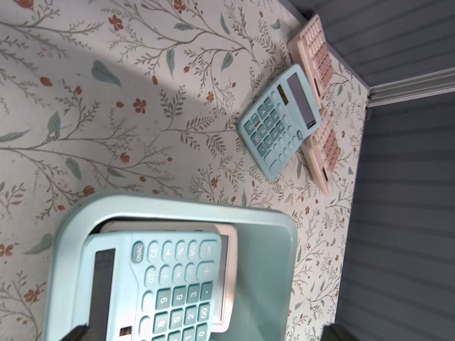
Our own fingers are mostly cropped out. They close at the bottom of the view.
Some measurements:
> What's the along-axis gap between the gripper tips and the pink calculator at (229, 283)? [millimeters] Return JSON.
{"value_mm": 140}
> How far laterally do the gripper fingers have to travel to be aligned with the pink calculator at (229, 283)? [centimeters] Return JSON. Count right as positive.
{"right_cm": 2.8}
